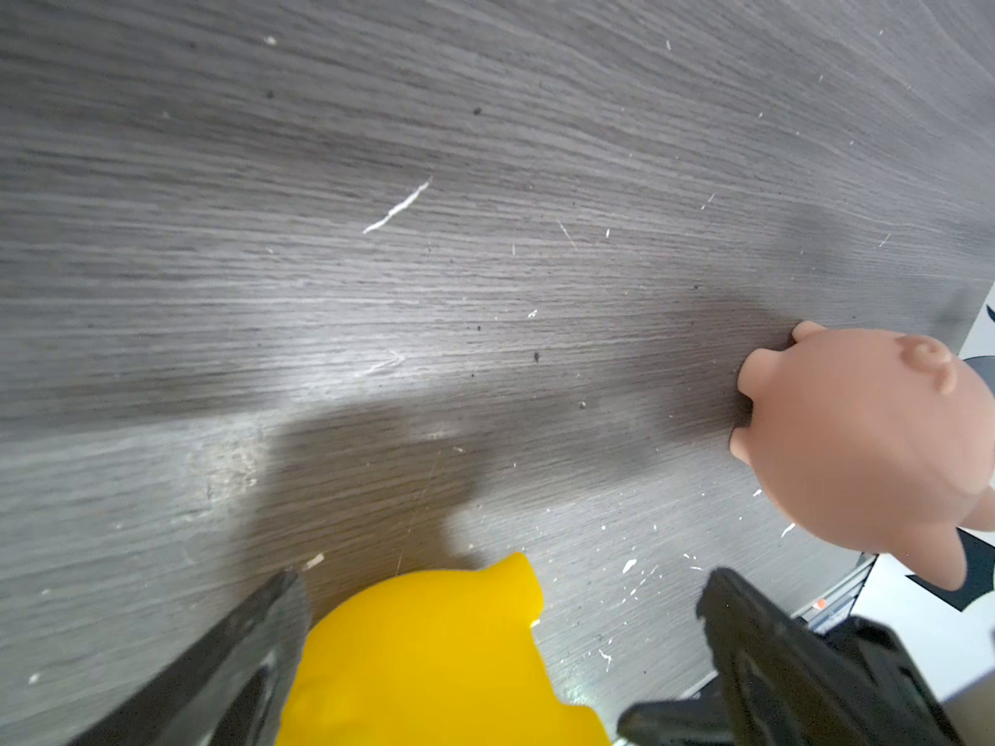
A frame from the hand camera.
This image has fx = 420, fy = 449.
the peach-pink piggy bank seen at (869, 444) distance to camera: 19.4 centimeters
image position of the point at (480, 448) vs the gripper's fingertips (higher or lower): higher
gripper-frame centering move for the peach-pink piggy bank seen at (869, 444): 17.3 centimeters to the right and 3.3 centimeters down
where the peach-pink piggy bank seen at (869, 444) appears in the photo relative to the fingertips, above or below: above
